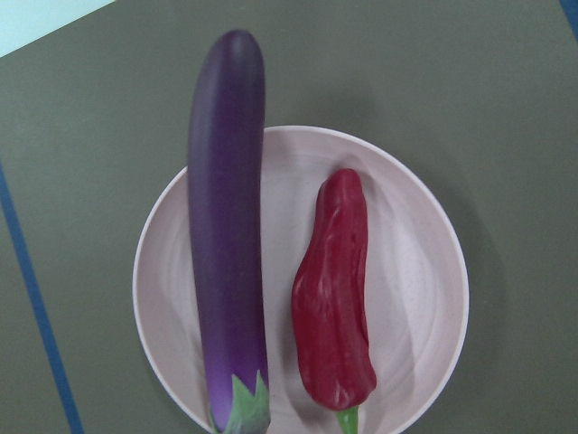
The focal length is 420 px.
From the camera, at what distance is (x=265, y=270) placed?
27.0cm

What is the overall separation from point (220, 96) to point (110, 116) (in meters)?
0.127

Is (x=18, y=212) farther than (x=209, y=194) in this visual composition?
Yes

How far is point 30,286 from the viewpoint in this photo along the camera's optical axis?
1.015ft

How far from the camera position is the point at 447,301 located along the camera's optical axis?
24.2 cm

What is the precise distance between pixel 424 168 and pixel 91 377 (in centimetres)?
27.2

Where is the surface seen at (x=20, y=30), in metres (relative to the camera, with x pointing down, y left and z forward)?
(-0.142, 0.203, 0.314)

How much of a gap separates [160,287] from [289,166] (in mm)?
113

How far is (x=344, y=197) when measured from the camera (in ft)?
0.779

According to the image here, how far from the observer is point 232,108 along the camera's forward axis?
0.217 metres

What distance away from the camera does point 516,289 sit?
0.254 metres

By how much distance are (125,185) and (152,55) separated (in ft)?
0.308

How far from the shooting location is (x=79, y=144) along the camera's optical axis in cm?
30.5

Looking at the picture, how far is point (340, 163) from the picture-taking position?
254 millimetres

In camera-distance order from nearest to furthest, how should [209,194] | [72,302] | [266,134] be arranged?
[209,194] < [266,134] < [72,302]

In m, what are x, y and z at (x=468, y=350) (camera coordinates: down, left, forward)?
(0.081, -0.111, 0.259)

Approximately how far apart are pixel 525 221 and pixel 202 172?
0.192 meters

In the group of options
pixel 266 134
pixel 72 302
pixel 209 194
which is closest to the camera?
pixel 209 194

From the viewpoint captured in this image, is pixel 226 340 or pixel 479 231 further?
pixel 479 231

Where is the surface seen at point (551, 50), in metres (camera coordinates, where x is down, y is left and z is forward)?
(-0.102, -0.158, 0.251)

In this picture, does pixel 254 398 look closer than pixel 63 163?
Yes

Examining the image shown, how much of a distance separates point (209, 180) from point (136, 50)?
5.77 inches

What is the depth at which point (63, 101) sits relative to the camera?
30.8 centimetres
